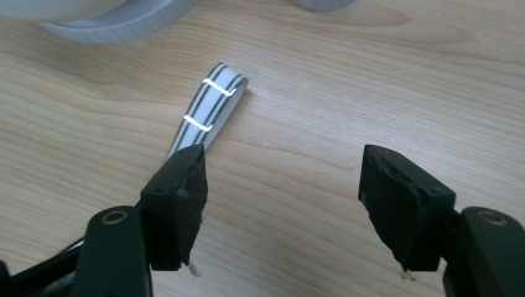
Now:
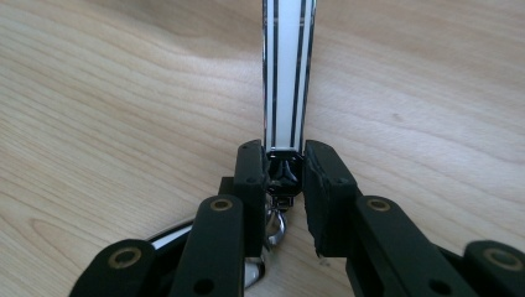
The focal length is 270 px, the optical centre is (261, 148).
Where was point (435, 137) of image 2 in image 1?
[294, 154]
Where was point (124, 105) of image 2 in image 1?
[51, 143]
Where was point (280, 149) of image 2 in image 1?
moved
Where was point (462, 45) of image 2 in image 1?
[308, 84]
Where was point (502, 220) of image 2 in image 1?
[342, 212]
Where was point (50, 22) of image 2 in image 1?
out of view
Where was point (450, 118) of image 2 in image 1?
[303, 139]
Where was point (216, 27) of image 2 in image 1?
[125, 76]
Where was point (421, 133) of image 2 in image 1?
[284, 151]
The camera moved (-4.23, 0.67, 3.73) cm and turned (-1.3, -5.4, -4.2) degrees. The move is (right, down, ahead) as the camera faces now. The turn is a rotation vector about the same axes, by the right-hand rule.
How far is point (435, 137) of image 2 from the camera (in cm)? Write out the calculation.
Match in image 1: (294, 154)
Lens distortion: small
Corrected for the turn = (294, 154) rotated by (1.3, 5.4, 4.2) degrees = (320, 151)
Shift in x = 320 - 435 = -115 px
Pixels from centre = 320 - 261 = 59 px
Depth = (focal length × move right - pixels from centre × move ahead) / shift = (270 × (-4.23) - 59 × 3.73) / (-115) = (-1142.1 - 220.07) / (-115) = -1362.17 / (-115) = 11.8 cm
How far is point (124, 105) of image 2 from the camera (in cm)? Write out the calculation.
Match in image 1: (51, 143)
Lens distortion: small
Corrected for the turn = (51, 143) rotated by (1.3, 5.4, 4.2) degrees = (90, 124)
Shift in x = 90 - 124 = -34 px
Pixels from centre = 90 - 261 = -171 px
Depth = (focal length × move right - pixels from centre × move ahead) / shift = (270 × (-4.23) - (-171) × 3.73) / (-34) = (-1142.1 - (-637.83)) / (-34) = -504.27 / (-34) = 14.8 cm
